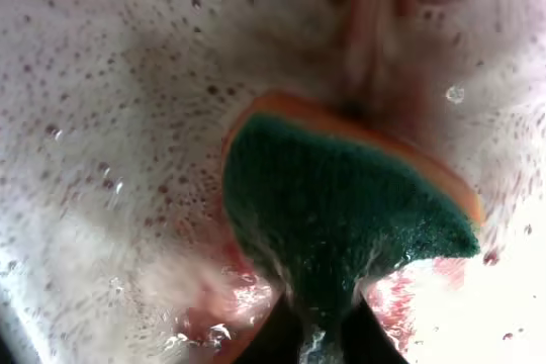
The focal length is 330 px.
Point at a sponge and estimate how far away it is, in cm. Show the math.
Pixel: (346, 206)
Opposite edges: (247, 109), (401, 267)
Size in pixels = sqrt((401 - 247)^2 + (267 - 109)^2) = 221 px
Physical size ≈ 6.2 cm
Distance = focal length * physical size / size in pixels = 330 * 6.2 / 221 = 9.3 cm
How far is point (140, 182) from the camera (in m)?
0.09
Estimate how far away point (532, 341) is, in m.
0.12
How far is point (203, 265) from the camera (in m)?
0.10
